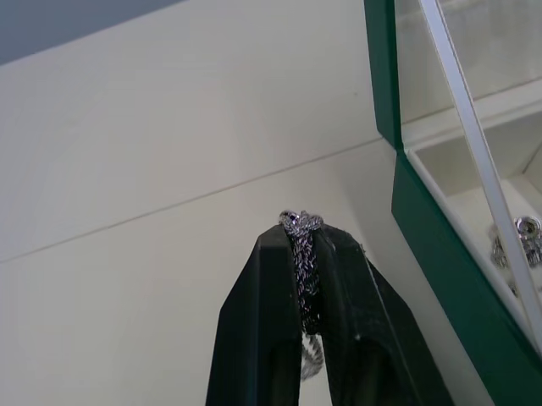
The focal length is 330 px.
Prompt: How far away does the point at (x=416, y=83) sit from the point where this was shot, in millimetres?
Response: About 170 mm from the camera.

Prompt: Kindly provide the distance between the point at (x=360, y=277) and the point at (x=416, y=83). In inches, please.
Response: Somewhere around 5.5 in.

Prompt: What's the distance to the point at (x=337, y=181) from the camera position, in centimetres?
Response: It's roughly 24.3 cm from the lens.

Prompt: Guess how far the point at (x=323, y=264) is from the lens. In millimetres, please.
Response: 77 mm.

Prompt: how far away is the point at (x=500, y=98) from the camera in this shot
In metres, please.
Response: It's about 0.183 m away.

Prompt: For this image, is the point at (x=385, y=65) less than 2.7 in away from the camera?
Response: No.

